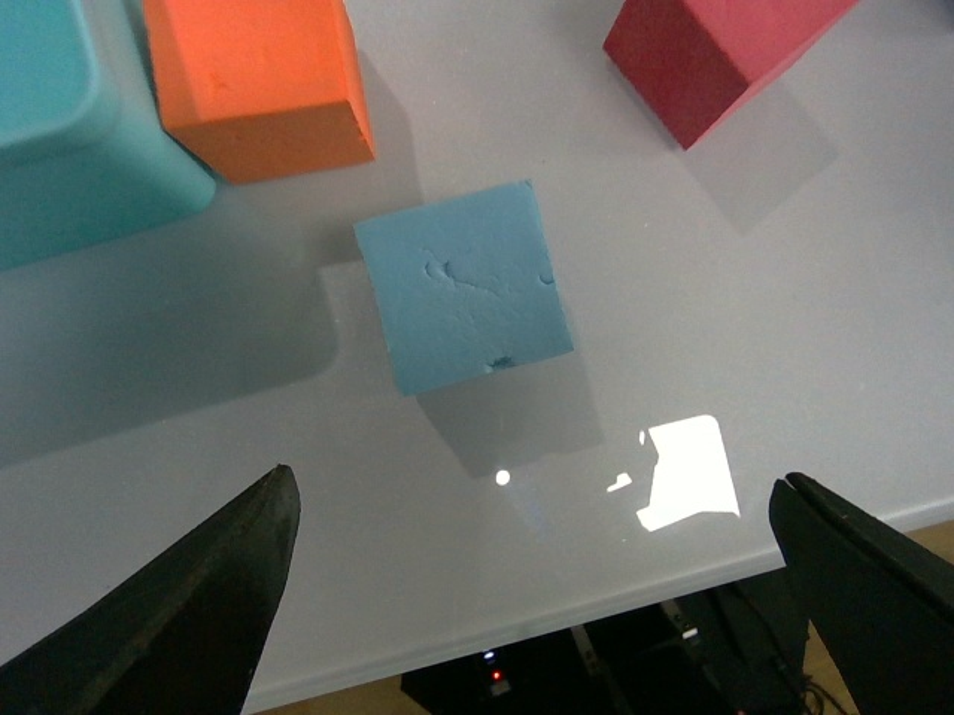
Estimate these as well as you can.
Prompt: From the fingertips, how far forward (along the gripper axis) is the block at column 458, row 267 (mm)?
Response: I'd say 102mm.

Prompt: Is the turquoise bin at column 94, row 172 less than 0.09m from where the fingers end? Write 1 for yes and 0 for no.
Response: 0

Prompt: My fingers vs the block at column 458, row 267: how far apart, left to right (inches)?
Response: From here, 0.6in left.

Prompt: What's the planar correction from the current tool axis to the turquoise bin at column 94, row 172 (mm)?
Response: It's 121mm left and 32mm up.

